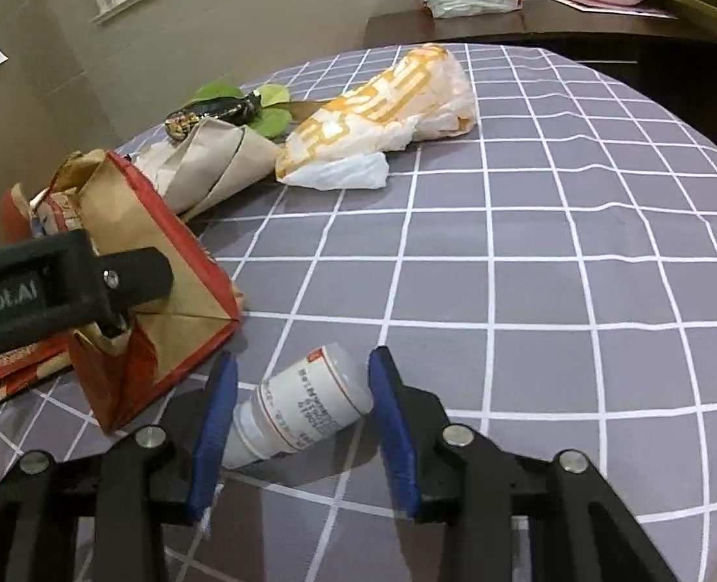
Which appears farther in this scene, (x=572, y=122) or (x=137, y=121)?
(x=137, y=121)

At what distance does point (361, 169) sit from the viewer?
0.696ft

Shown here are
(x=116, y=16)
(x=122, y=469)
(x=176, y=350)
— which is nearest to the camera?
(x=122, y=469)

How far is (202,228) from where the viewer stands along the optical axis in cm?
23.2

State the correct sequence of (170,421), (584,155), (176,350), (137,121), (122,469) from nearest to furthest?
(122,469) < (170,421) < (176,350) < (584,155) < (137,121)

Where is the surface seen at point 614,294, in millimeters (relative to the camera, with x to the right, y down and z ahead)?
(106, 3, 140)

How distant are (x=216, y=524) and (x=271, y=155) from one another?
0.635 ft

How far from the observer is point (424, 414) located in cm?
8.9

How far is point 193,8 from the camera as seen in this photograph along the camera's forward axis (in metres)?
0.91

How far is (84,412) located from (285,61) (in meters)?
1.19

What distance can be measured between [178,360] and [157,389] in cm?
1.7

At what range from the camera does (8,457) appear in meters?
0.13

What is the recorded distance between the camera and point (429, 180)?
0.22 meters

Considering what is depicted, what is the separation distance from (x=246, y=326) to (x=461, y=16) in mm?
921

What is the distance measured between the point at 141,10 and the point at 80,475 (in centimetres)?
138.1

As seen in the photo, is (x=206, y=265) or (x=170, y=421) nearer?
(x=170, y=421)

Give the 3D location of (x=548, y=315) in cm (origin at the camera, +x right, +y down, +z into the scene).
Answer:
(7.4, 1.0, 14.3)

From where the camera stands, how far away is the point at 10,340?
0.214 feet

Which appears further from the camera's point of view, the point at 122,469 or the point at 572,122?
the point at 572,122

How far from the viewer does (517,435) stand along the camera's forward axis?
4.55 inches

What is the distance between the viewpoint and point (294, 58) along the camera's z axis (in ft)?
3.45

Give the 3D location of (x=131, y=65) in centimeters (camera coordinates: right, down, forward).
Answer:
(-74.7, -76.6, 103.5)

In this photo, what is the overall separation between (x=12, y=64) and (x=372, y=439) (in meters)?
1.17
